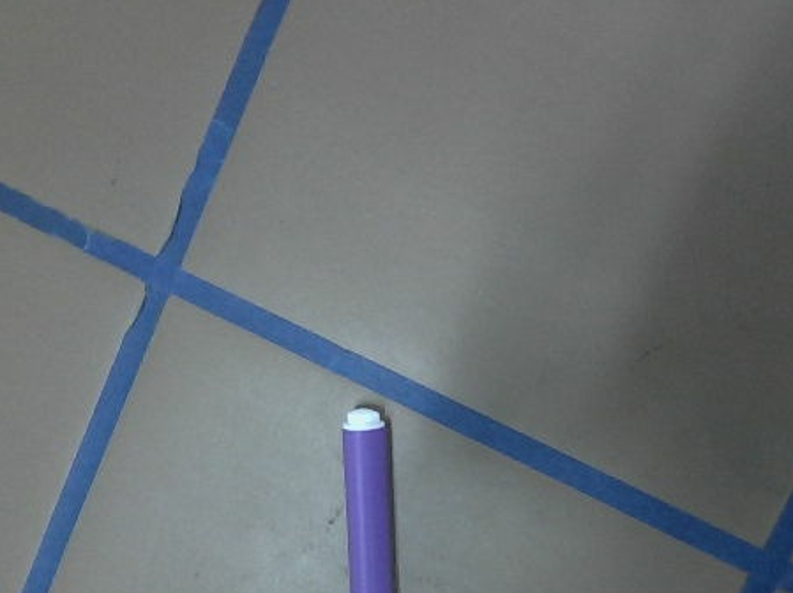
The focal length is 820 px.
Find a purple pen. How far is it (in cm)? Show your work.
Position in the image: (364, 429)
Edges: (350, 592), (392, 591)
Span in pixels = √((392 - 350)² + (592 - 591)²) = 42 px
Physical span ≈ 1.6 cm
Distance from the camera = focal length · physical span / span in pixels = 820 · 1.6 / 42 = 31.2 cm
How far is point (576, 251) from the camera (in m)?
0.285
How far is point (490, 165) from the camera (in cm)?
28.5
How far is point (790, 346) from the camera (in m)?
0.279
